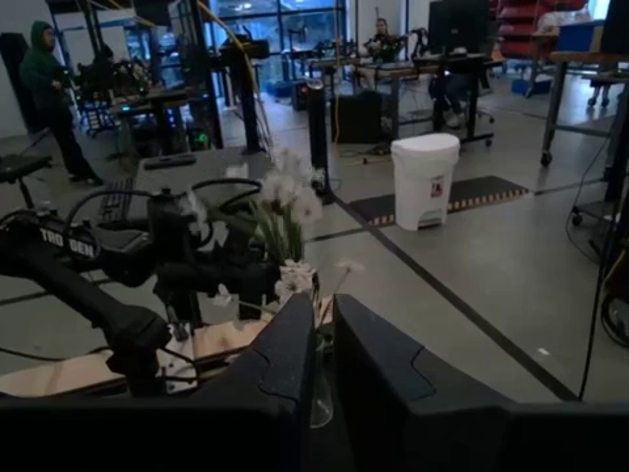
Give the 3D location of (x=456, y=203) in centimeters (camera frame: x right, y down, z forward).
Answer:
(111.5, -25.3, 344.7)

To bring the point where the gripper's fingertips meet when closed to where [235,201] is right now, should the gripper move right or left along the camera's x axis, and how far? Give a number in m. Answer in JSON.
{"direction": "left", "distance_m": 0.104}

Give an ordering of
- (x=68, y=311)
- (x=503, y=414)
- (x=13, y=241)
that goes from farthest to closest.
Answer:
(x=68, y=311), (x=13, y=241), (x=503, y=414)

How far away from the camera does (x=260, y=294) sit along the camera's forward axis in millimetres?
504

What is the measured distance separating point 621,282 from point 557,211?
3.571 feet

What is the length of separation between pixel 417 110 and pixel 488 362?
393.6 centimetres

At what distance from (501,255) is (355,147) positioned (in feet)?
8.71

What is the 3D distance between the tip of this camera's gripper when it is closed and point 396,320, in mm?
2167

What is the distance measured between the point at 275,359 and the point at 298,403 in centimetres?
1.0

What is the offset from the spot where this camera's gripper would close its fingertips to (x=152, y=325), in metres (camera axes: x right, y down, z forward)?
(-0.250, 0.118, 0.520)

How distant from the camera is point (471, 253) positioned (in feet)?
9.04

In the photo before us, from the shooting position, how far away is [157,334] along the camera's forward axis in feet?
2.08

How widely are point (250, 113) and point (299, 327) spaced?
141.3cm

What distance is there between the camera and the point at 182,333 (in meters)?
0.81

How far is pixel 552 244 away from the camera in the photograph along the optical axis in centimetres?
278.8

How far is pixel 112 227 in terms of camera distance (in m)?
0.56

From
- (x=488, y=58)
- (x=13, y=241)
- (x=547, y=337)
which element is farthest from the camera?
(x=488, y=58)

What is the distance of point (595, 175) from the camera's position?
3.72 meters

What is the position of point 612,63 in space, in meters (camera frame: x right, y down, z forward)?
(1.884, -1.094, 2.819)

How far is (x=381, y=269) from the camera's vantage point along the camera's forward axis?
8.708 ft

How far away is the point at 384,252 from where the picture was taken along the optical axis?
2.84 meters

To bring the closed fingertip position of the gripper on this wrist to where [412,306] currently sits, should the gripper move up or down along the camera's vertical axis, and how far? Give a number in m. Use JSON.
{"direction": "down", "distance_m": 0.353}

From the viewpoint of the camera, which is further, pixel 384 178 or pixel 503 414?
pixel 384 178

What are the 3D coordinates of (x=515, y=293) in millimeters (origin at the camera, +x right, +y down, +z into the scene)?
(1075, 307, 2357)

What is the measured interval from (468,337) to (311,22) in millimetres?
4555

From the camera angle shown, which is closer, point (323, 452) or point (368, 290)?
point (323, 452)

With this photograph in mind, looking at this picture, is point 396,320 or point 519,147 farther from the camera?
point 519,147
